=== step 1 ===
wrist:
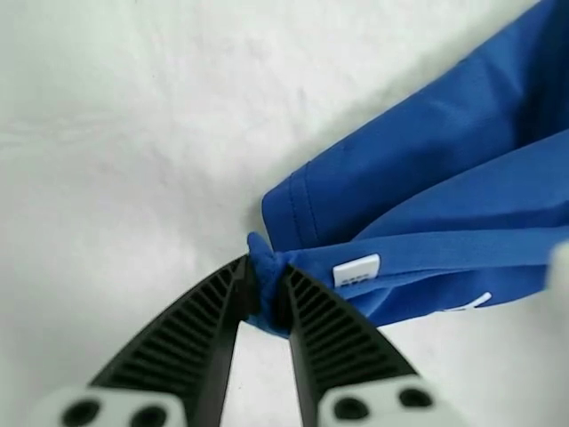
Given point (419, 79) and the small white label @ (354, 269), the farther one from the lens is point (419, 79).
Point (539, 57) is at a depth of 15.1cm.
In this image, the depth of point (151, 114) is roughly 17.4cm.
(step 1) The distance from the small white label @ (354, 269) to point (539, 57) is 10.6cm.
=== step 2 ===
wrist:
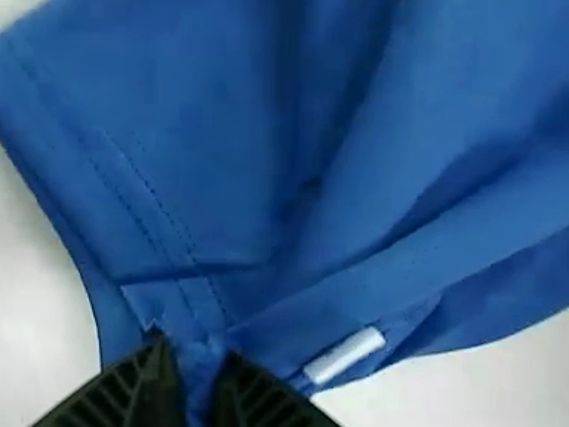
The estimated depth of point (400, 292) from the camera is 17.0cm.
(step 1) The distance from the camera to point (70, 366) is 20.2cm.
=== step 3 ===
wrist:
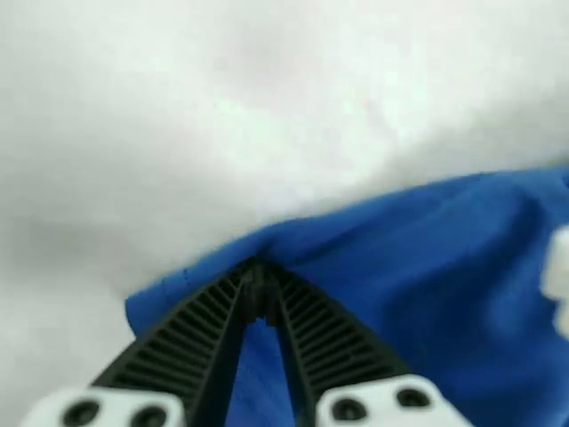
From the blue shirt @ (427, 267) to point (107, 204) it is 9.6cm.
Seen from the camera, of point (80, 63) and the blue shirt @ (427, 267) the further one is the blue shirt @ (427, 267).
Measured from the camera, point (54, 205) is 11.5cm away.
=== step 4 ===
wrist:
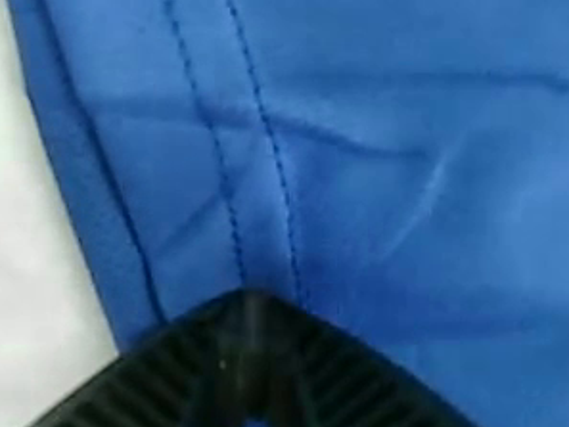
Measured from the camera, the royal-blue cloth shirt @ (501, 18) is 11.2cm away.
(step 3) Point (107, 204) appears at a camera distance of 11.5cm.
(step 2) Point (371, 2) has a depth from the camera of 16.5cm.
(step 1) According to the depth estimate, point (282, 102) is 16.9cm from the camera.
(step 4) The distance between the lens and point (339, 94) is 11.4cm.
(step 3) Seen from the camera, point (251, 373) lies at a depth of 13.3cm.
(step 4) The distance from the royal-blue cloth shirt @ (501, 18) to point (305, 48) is 2.6cm.
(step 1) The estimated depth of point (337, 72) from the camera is 16.5cm.
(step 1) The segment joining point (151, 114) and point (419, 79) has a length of 11.3cm.
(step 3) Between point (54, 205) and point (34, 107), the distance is 2.8cm.
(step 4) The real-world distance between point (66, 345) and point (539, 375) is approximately 6.9cm.
